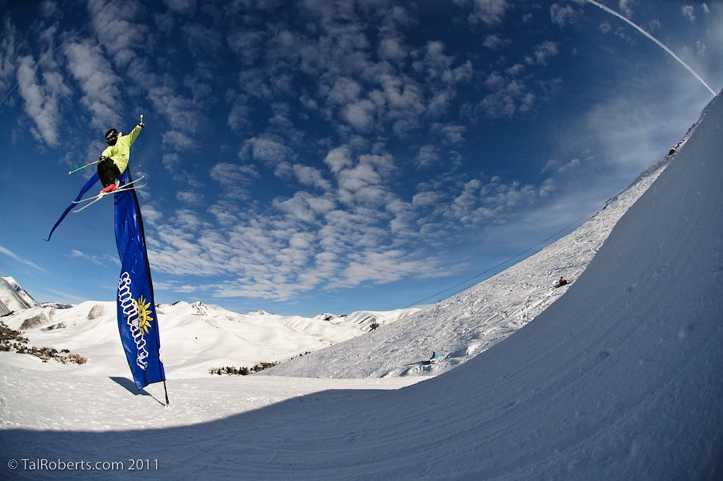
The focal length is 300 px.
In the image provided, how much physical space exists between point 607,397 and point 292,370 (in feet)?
55.5

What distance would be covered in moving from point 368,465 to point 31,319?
1632 inches

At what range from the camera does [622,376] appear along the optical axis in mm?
2209

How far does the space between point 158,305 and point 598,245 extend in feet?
147

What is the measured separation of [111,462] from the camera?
3893 millimetres

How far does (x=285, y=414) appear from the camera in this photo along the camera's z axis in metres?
6.26

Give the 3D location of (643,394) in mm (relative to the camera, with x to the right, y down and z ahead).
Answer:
(1759, 963, 1902)

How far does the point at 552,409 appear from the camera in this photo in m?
2.52

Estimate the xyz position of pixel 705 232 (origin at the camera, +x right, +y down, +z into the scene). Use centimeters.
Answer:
(259, -6, 229)

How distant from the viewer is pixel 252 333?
35.1 metres

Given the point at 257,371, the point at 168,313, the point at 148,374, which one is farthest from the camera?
the point at 168,313

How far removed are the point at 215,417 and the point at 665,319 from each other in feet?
23.0

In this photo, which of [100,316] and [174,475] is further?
[100,316]

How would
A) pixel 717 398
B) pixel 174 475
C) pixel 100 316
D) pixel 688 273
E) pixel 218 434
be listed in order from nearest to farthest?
pixel 717 398 → pixel 688 273 → pixel 174 475 → pixel 218 434 → pixel 100 316

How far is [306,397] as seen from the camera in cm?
755

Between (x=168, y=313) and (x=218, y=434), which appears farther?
(x=168, y=313)

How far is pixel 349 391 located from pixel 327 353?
11.6 metres

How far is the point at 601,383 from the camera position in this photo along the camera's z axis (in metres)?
2.33

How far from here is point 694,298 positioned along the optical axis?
202 centimetres

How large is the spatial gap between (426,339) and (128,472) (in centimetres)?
1235

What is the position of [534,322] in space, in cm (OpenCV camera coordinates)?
(298, 140, 525)

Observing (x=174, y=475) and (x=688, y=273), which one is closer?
(x=688, y=273)

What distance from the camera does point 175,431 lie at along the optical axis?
5211 mm
